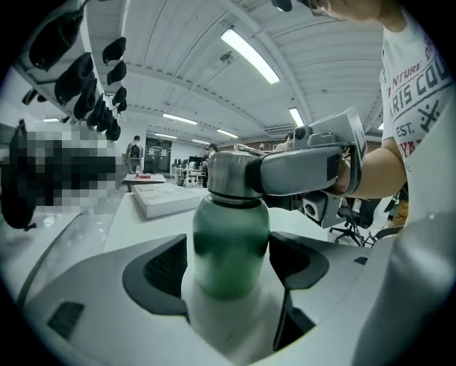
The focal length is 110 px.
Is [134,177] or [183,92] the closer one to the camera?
[134,177]

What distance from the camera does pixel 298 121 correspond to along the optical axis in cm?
252.1

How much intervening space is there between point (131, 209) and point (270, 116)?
4.18 metres

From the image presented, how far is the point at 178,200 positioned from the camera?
265mm

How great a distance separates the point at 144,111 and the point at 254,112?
3.90m

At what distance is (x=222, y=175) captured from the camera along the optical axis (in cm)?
6.4

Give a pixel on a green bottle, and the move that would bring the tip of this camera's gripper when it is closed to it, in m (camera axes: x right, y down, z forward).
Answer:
[232, 242], offset (-0.006, -0.017, -0.050)

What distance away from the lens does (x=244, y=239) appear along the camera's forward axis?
6.0 cm

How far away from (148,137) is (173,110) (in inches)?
75.49

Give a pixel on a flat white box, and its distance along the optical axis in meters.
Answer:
[171,200], 0.260 meters

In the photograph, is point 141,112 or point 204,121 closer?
point 141,112

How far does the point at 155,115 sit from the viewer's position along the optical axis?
3.12m

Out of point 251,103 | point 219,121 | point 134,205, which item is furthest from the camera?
point 219,121

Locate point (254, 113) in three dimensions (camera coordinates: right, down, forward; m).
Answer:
(0.878, -2.343, 3.244)

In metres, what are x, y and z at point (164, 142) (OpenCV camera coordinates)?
(-3.003, -1.856, 4.447)

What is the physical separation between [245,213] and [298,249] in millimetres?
38

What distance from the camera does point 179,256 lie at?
6.5cm

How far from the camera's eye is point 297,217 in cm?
29.8

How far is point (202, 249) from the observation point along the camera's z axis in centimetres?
6.7
